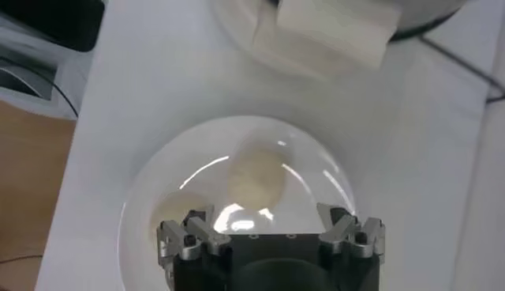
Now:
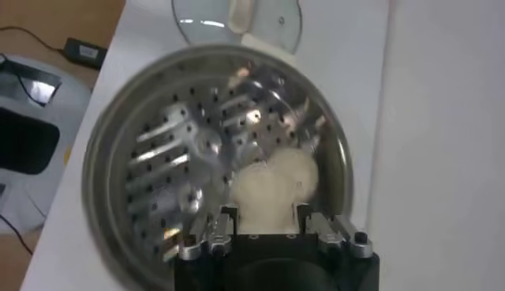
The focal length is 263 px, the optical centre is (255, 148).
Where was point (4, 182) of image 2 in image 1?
[57, 59]
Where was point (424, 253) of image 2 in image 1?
out of view
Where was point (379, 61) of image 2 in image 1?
out of view
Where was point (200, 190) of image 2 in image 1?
out of view
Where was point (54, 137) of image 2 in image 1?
[100, 13]
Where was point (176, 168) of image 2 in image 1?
out of view
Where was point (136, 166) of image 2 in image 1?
out of view
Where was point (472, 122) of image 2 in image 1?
out of view
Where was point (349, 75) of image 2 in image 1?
out of view
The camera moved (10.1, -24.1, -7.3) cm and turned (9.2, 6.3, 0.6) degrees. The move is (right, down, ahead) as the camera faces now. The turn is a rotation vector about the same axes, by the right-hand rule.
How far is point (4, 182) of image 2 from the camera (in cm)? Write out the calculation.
In image 1: (57, 59)
Lens distortion: small
Corrected for the turn = (57, 59) rotated by (-9.2, -6.3, -0.6) degrees = (17, 100)
Disparity in y = 100 − 182 = -82 px
Pixels from centre = 100 − 148 = -48 px
Depth = (focal length × move down − pixels from centre × move ahead) / disparity = (263 × (-24.1) − (-48) × (-7.3)) / (-82) = (-6338.3 − 350.4) / (-82) = -6688.7 / (-82) = 81.6 cm
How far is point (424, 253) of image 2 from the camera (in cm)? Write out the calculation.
In image 1: out of view, so can't triangulate
Depth by eye ≈ 52.7 cm
